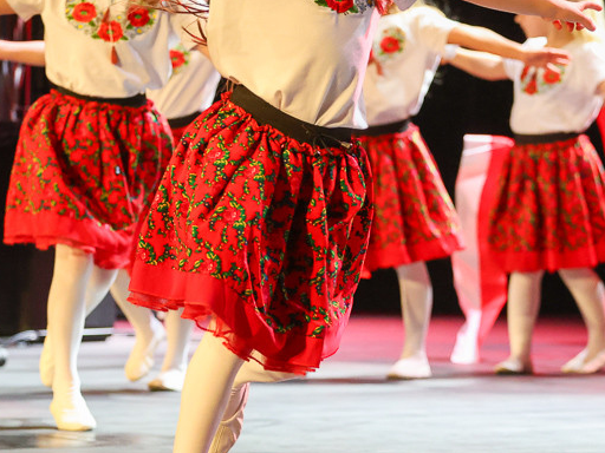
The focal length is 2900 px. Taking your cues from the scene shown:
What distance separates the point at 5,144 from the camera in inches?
413

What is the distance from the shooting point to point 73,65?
7.03 metres

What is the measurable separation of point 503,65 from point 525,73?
0.08m

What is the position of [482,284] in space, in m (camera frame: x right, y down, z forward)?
(0.62, 0.20, 10.03)

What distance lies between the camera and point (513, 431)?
22.3ft

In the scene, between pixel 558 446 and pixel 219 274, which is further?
pixel 558 446

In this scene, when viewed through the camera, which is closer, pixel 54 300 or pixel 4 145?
pixel 54 300

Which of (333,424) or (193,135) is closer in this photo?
(193,135)

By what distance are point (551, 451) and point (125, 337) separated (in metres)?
6.15

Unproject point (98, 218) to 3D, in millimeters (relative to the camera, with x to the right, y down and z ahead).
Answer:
(-479, -18, 6820)

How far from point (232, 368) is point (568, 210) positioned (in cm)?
521

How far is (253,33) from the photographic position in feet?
15.0

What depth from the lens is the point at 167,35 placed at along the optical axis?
725 cm

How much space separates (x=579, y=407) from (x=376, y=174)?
160cm

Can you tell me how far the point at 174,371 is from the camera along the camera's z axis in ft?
27.0

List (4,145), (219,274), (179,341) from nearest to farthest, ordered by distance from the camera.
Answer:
(219,274) < (179,341) < (4,145)

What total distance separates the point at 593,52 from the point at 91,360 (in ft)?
6.82

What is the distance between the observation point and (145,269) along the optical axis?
454cm

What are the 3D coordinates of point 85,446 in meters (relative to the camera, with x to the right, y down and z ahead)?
(-0.45, 0.45, 6.00)

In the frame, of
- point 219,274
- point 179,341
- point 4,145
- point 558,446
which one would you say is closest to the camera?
point 219,274

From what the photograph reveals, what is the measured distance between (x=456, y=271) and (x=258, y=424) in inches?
137

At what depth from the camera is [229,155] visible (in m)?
4.47

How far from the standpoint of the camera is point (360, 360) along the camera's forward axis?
10250 mm
